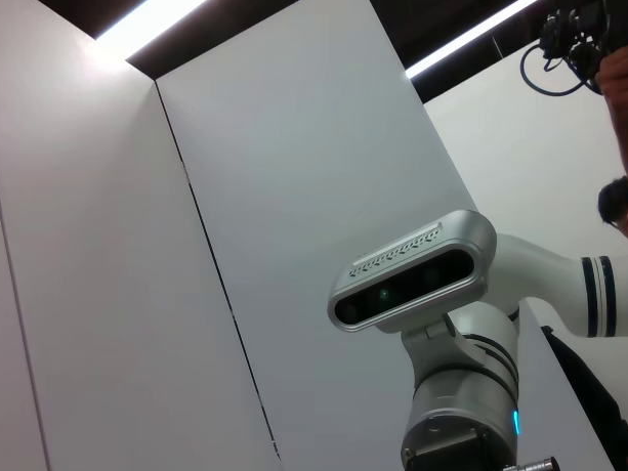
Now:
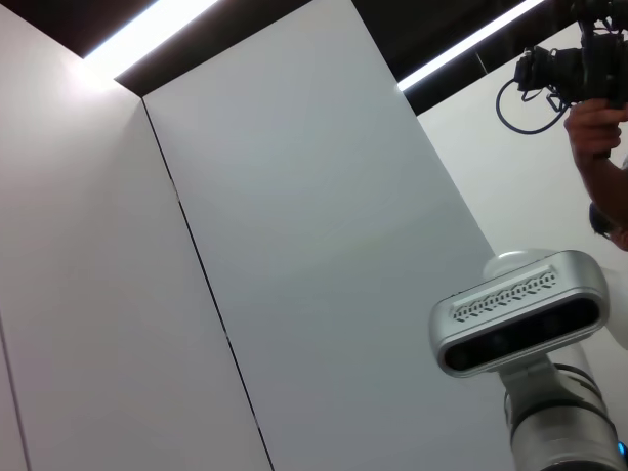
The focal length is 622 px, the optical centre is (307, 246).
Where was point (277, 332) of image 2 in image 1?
[283, 314]
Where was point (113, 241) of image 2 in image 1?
[124, 221]
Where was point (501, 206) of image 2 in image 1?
[513, 193]
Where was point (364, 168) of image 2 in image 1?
[372, 154]
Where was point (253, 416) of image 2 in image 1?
[258, 394]
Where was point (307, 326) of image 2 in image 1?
[313, 308]
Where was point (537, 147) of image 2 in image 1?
[551, 134]
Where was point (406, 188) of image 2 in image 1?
[413, 175]
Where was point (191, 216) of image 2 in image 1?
[201, 198]
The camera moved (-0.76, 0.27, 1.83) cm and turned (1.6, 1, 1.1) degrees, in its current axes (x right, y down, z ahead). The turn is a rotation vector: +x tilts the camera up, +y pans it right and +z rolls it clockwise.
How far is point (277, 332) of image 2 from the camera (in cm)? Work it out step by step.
Same point in image 1: (283, 314)
Lens distortion: small
Without the rotation = (283, 314) rotated by (-1.6, -1, -1.1) degrees = (274, 332)
Disparity in x = 274 − 277 = -3 px, too small to triangulate
Depth ≈ 108.3 cm
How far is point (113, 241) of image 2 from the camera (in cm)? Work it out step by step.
Same point in image 1: (124, 221)
Lens distortion: small
Without the rotation = (124, 221) rotated by (-1.6, -1, -1.1) degrees = (112, 242)
Disparity in x = 112 − 113 = -1 px, too small to triangulate
Depth ≈ 94.8 cm
